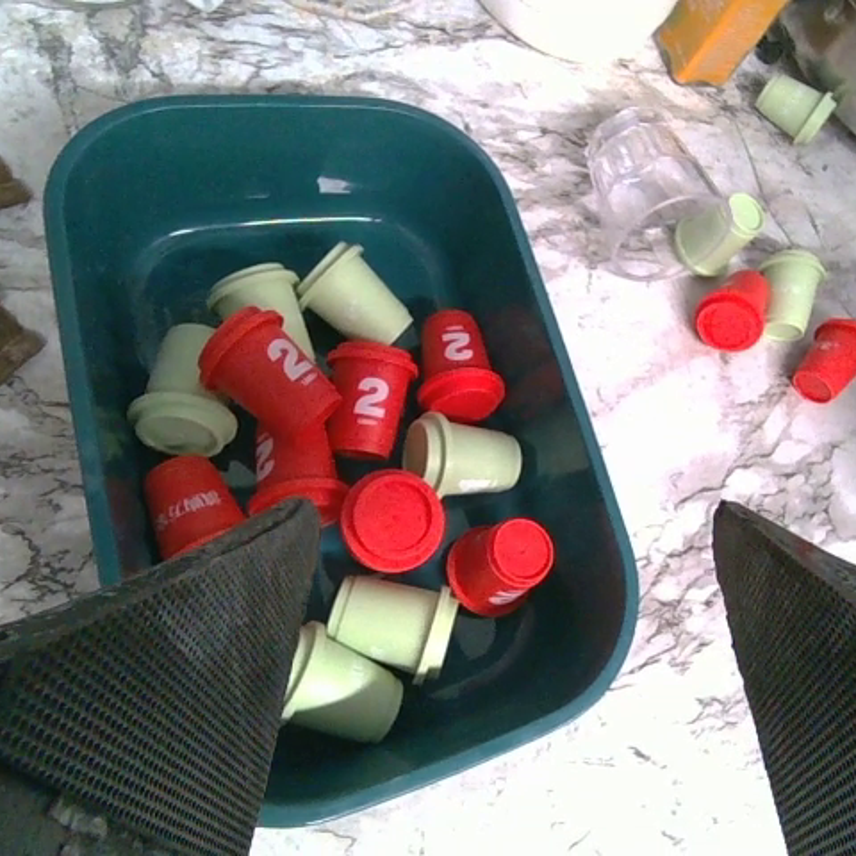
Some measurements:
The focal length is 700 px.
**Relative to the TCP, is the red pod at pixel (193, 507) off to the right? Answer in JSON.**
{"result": false}

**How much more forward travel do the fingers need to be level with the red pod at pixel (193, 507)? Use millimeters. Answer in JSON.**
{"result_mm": 48}

